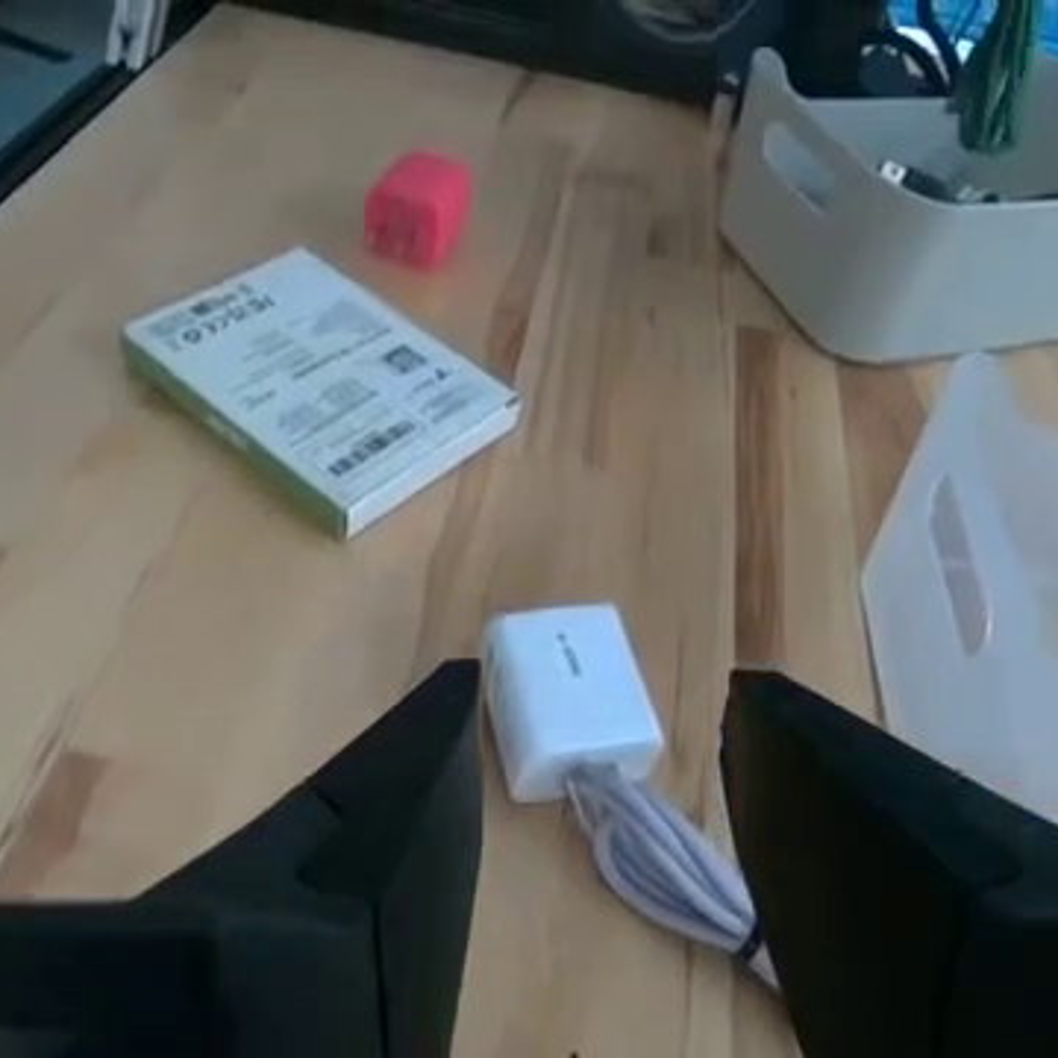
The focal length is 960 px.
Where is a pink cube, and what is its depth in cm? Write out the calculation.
Pixel: (418, 210)
Edge pixels: (399, 261), (434, 158)
Size in pixels = √((434 - 399)² + (261 - 158)²) = 109 px
True size ≈ 4.6 cm
Depth = focal length × true size / size in pixels = 960 × 4.6 / 109 = 40.5 cm
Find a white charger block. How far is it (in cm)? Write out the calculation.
Pixel: (568, 695)
Edge pixels: (550, 610), (584, 762)
Size in pixels = √((584 - 550)² + (762 - 610)²) = 156 px
True size ≈ 4.3 cm
Depth = focal length × true size / size in pixels = 960 × 4.3 / 156 = 26.5 cm
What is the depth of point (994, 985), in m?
0.06
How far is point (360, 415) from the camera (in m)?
0.32
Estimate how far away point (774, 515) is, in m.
0.34
